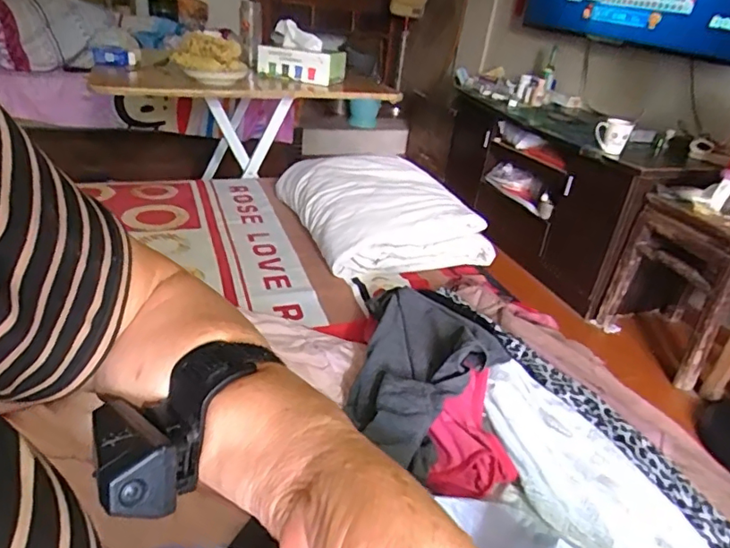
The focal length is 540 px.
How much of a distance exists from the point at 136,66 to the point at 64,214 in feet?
4.88

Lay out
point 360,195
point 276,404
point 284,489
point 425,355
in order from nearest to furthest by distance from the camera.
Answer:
point 284,489
point 276,404
point 425,355
point 360,195

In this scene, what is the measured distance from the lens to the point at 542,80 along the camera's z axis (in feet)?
8.28

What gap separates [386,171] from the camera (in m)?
1.37

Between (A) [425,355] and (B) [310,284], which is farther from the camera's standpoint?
(B) [310,284]

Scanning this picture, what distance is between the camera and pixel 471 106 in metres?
2.66

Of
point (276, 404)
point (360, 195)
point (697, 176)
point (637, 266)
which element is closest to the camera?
point (276, 404)

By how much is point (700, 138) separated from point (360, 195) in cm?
149.7

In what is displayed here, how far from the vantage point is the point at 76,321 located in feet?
0.85

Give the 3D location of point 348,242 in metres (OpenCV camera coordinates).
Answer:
(-0.035, -0.066, 1.117)

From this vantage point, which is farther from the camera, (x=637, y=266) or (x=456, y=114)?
(x=456, y=114)

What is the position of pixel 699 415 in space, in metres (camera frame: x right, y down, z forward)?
(1.090, 0.460, 1.773)

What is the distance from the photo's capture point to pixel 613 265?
6.936ft

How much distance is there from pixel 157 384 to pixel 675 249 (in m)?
2.03

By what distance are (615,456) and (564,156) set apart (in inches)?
66.97

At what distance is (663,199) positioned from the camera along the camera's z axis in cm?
188.0

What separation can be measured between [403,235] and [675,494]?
678mm

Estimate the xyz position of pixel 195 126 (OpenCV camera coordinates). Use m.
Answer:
(-0.844, -0.732, 2.677)

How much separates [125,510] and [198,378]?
64 millimetres

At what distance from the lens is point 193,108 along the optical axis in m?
2.61

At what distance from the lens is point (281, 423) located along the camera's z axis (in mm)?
231

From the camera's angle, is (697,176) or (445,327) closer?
(445,327)

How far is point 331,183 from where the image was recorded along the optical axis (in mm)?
1315
